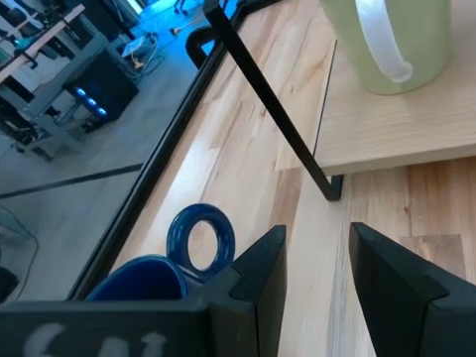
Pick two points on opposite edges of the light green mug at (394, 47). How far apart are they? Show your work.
Actual size ≈ 8.4 cm
Endpoints: (340, 47), (451, 47)
Size in the image = 451 − 340 = 111 px
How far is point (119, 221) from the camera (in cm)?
39.8
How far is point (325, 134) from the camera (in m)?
0.27
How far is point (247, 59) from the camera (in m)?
0.18
